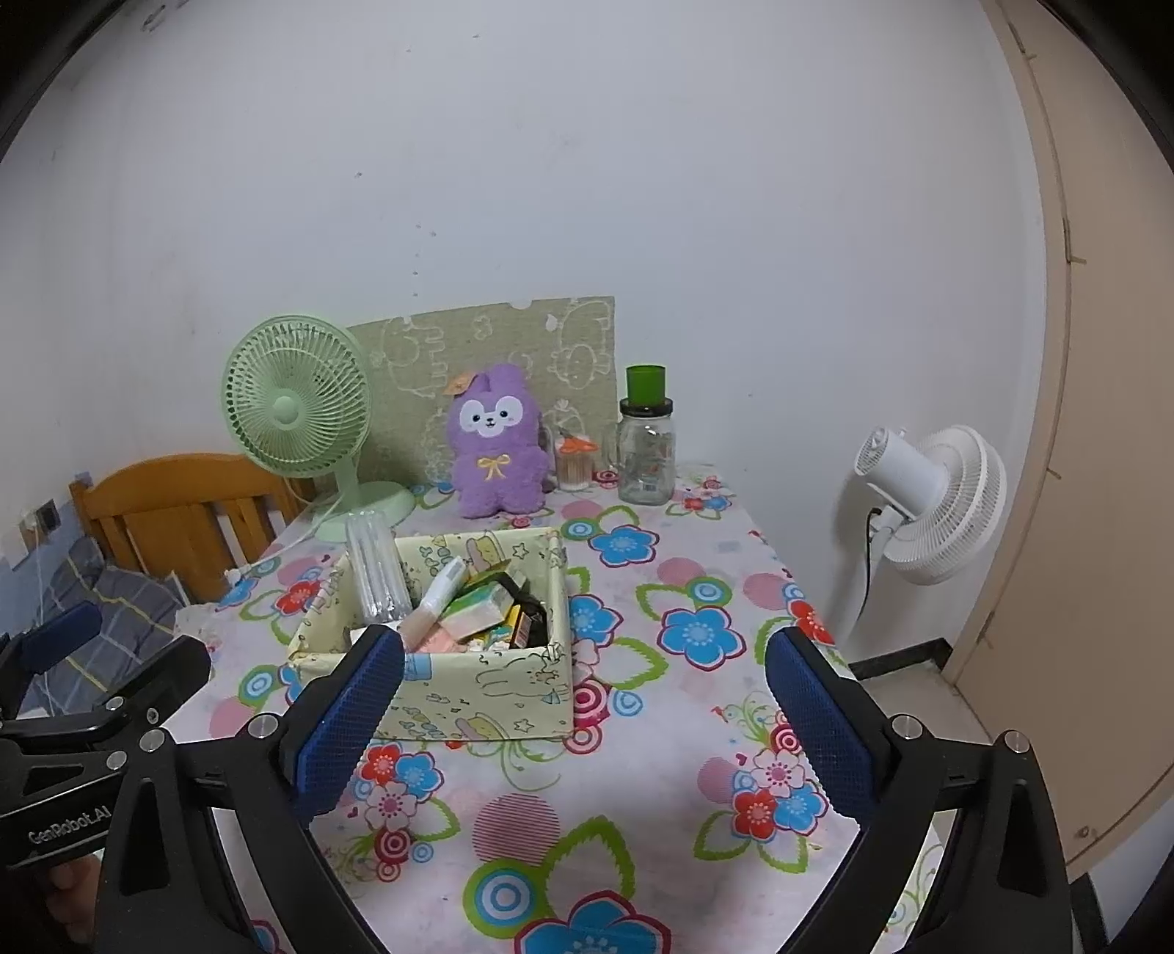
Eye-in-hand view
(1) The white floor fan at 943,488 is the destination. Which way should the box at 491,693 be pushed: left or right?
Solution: Right
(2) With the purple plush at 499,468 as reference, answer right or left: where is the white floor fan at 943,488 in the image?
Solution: Right
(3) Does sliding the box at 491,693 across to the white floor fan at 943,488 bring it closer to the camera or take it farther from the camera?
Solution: Farther
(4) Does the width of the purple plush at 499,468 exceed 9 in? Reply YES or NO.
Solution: NO
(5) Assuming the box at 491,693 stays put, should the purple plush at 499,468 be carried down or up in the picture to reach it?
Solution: Down
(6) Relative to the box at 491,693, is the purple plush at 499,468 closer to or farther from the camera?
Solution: Farther
